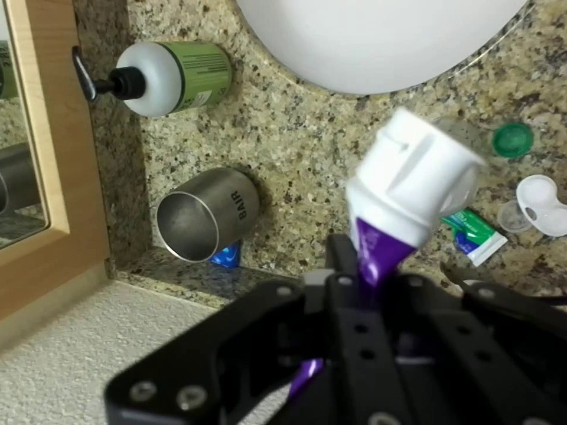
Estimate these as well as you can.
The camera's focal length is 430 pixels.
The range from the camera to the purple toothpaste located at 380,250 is 13 cm.
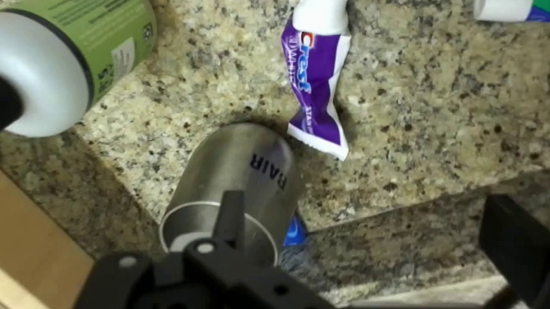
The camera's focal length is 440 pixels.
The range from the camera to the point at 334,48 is 29 cm.
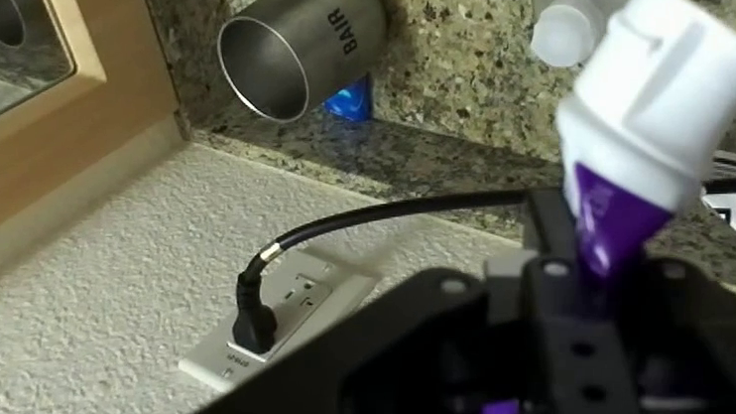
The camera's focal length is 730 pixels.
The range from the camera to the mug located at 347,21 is 50 cm.
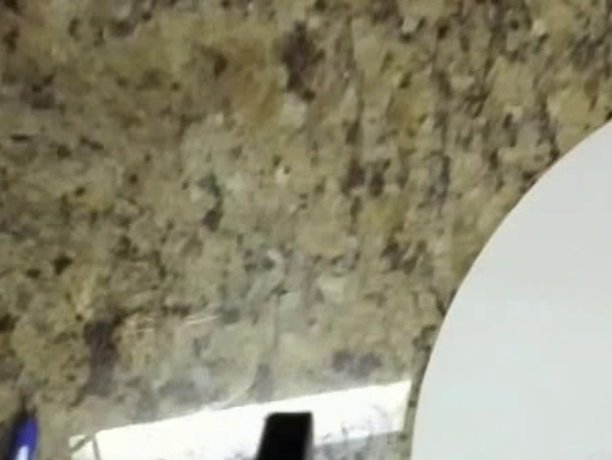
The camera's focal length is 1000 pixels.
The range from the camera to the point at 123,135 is 37 cm.
